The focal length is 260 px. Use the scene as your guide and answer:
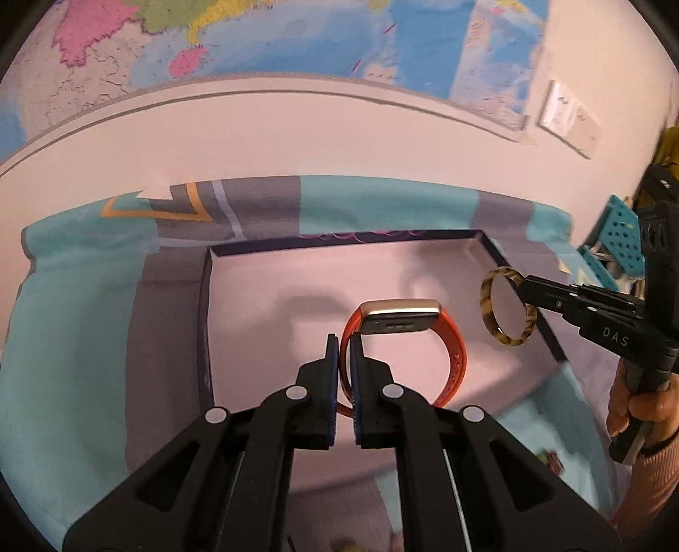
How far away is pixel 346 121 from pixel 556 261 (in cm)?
40.7

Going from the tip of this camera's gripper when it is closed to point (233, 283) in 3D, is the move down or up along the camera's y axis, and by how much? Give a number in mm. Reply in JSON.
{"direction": "up", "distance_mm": 27}

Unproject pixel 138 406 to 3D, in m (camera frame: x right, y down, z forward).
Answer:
(-0.145, 0.094, 0.125)

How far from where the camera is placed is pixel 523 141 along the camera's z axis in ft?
0.95

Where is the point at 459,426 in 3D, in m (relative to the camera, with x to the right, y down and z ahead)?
(0.036, 0.046, 0.063)

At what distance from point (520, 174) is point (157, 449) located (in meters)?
0.56

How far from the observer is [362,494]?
0.399 feet

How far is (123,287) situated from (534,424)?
40.4 cm

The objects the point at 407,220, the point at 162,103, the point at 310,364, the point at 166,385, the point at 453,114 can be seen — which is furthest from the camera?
the point at 407,220

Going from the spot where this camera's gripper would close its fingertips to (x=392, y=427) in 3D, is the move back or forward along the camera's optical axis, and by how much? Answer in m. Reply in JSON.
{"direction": "back", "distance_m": 0.063}

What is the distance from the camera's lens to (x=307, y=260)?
0.768 feet

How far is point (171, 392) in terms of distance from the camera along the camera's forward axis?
0.14 metres

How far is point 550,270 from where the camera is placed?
1.035 feet

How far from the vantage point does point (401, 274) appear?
0.25 m

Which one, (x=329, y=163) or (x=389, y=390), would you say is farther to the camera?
(x=329, y=163)

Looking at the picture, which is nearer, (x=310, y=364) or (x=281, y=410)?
(x=281, y=410)

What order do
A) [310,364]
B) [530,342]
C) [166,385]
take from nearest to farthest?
1. [310,364]
2. [166,385]
3. [530,342]

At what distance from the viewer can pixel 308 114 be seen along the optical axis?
222mm

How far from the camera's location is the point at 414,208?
31.5cm

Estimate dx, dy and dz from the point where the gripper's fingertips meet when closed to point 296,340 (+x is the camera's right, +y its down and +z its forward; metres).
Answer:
(-0.033, 0.014, 0.057)

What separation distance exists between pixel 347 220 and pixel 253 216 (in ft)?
0.35

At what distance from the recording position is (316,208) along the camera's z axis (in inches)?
11.08

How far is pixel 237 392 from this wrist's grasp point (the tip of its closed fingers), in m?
0.09

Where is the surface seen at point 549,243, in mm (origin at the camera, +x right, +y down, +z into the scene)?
(400, -60, 384)

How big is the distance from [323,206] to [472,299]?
189 millimetres

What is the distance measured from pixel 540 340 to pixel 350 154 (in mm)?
286

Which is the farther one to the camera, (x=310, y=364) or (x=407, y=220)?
(x=407, y=220)
